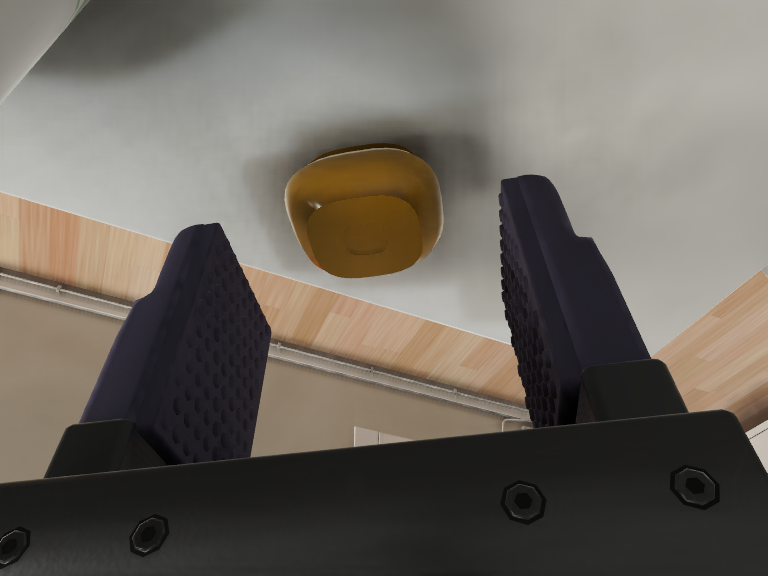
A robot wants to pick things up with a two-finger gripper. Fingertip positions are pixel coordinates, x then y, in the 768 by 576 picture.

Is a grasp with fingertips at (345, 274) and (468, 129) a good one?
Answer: Yes

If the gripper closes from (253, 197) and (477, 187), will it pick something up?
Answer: Yes

